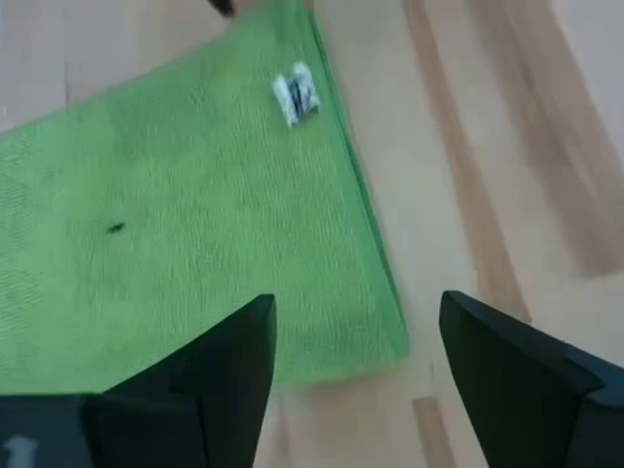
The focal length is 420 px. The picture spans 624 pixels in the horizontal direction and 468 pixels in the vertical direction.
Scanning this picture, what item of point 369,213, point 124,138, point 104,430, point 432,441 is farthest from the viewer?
point 124,138

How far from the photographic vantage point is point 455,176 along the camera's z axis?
0.154 meters

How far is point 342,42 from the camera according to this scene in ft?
0.597

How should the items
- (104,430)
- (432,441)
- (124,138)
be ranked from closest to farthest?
(104,430) → (432,441) → (124,138)

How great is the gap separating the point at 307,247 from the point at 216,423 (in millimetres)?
102

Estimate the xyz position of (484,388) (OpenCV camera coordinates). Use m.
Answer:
(0.034, 0.030, 0.082)

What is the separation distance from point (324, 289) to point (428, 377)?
0.047m

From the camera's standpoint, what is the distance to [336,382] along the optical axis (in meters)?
0.146

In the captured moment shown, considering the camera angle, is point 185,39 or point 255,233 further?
point 185,39

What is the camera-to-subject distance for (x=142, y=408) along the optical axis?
43 millimetres

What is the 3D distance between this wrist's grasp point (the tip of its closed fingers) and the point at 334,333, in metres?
0.044

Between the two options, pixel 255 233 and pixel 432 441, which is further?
pixel 255 233

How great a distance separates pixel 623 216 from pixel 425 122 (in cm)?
7.4

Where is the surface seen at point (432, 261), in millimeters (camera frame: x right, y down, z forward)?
(43, 10, 148)

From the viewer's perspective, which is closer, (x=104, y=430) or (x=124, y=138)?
(x=104, y=430)

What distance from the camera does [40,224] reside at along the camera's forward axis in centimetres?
19.7

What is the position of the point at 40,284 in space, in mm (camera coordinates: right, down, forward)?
(-121, 22, 188)

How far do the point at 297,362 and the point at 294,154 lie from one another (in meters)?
0.082

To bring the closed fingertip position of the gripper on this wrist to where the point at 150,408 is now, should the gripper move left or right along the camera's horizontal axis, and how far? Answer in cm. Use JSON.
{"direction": "left", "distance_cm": 2.8}

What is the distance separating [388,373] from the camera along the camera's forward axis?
0.142 m

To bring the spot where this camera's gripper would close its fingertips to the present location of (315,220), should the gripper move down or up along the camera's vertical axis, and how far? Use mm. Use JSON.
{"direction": "up", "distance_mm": 26}

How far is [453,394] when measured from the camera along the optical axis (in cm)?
13.6

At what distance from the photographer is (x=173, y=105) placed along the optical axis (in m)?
0.196

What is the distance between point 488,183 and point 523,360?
95mm

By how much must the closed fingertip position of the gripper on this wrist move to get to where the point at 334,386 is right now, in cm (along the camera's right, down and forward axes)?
(-0.4, 3.3, 3.6)

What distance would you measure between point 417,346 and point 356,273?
0.033 m

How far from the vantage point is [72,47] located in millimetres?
224
